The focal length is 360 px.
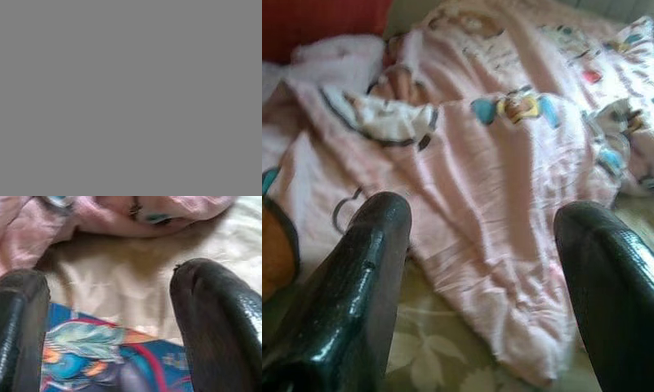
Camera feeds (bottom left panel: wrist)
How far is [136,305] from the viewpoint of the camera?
1.217 feet

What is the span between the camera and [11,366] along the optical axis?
0.06 meters

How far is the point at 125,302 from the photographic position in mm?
372

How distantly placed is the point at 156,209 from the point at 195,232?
7.3cm

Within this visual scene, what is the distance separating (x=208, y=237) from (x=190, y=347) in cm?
37.8

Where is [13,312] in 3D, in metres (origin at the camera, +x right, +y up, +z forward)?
(-0.023, -0.004, 0.066)

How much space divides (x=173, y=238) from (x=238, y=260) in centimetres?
8.0

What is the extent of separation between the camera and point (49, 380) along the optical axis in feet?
0.97

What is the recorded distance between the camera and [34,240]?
358mm

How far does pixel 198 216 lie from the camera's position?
0.42 m

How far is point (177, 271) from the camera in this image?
0.10 m

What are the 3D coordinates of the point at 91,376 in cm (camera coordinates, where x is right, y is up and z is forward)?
(-3.5, -7.2, 30.2)

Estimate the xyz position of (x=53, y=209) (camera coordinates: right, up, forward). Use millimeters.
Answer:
(-82, 87, 371)

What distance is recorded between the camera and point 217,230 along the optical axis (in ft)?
1.52

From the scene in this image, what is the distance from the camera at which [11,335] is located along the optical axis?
62 millimetres

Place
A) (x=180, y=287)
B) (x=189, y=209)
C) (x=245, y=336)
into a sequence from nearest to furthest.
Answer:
1. (x=245, y=336)
2. (x=180, y=287)
3. (x=189, y=209)

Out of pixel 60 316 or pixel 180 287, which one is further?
pixel 60 316

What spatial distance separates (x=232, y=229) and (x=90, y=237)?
0.595ft

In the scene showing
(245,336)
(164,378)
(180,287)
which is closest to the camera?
(245,336)

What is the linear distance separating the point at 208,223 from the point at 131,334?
21.0 centimetres

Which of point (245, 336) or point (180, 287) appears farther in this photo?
point (180, 287)

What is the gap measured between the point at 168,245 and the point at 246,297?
36.9 cm
